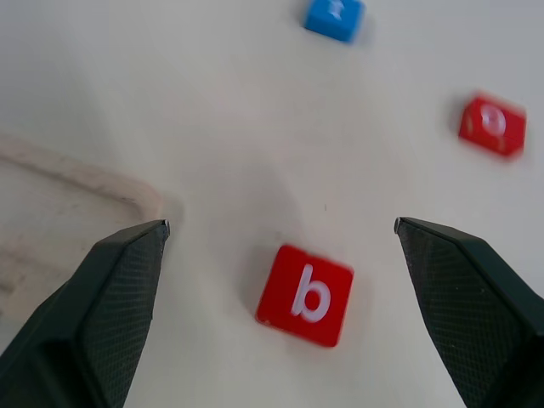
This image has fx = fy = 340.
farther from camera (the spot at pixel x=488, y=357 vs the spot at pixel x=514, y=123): The spot at pixel x=514, y=123
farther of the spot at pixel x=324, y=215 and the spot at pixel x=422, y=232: The spot at pixel x=324, y=215
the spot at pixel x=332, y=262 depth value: 14.3 cm
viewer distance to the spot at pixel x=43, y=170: 15.6 cm
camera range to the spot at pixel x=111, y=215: 15.1 cm
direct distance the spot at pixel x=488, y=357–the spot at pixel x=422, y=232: 3.5 cm
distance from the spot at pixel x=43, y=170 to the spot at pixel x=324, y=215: 13.5 cm
